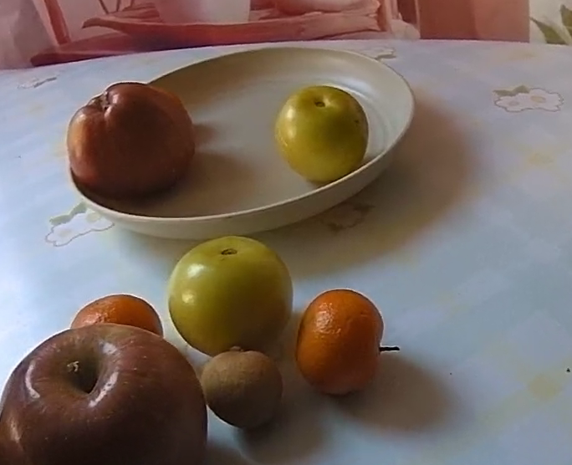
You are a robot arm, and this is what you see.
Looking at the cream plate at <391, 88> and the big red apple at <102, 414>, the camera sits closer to the big red apple.
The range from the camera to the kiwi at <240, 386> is 20.0 centimeters.
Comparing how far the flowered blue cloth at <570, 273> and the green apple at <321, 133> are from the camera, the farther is the green apple.
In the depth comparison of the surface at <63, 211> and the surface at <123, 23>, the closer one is the surface at <63, 211>.
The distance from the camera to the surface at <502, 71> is 40.9 centimeters.
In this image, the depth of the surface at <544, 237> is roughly 26.7 centimeters.
